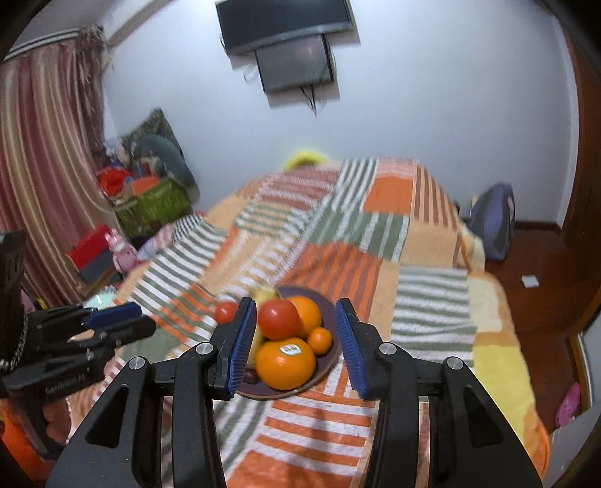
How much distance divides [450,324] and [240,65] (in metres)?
1.519

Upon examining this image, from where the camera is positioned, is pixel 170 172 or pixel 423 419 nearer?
pixel 423 419

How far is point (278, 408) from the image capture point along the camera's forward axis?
0.222 metres

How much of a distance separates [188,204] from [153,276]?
141.0 cm

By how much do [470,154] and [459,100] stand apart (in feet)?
1.113

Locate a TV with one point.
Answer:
(285,26)

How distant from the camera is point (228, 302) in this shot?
33.1cm

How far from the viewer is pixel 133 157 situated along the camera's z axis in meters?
1.323

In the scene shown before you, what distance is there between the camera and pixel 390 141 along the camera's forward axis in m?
1.131

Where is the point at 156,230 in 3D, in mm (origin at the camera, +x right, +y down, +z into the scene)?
(-777, -104, 1155)

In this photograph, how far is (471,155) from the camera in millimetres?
1004

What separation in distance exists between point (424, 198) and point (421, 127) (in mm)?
841

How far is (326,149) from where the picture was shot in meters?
1.269

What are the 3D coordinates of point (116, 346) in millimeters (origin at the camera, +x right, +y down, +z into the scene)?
(-126, 69, 118)

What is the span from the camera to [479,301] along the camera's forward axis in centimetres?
27.7

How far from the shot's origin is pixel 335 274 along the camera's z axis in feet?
1.310

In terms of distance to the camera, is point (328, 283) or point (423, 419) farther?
point (328, 283)
